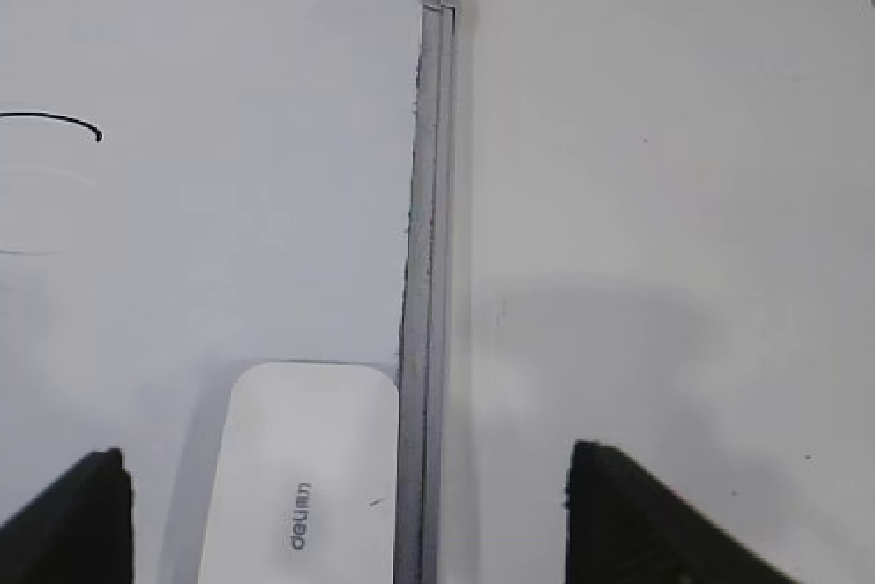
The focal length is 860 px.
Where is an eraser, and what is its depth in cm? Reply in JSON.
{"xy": [295, 556], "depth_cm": 27.2}
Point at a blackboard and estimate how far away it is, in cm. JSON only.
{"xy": [426, 249], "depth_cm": 39.4}
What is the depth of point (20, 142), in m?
0.43
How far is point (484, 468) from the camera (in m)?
0.33
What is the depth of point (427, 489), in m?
0.32
